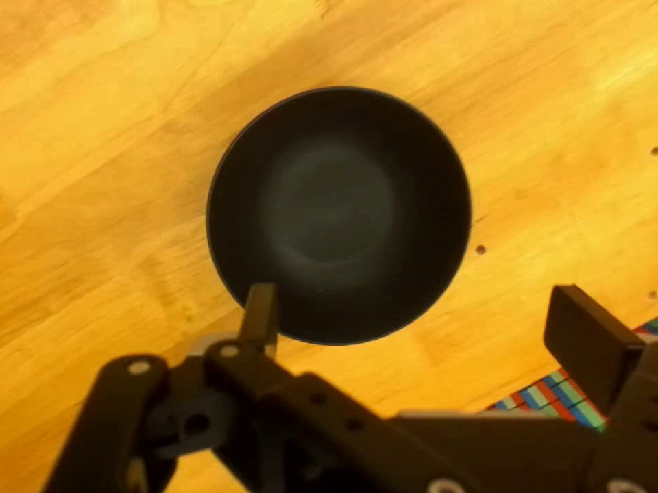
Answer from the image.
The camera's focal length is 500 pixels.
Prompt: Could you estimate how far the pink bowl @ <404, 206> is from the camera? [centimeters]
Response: Not in this picture.

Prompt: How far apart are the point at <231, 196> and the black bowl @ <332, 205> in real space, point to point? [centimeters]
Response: 8.6 cm.

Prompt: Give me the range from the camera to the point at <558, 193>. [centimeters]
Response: 42.2 cm.

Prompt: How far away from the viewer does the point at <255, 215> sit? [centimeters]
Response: 38.3 cm.

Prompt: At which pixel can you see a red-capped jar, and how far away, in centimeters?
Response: Red-capped jar not found.

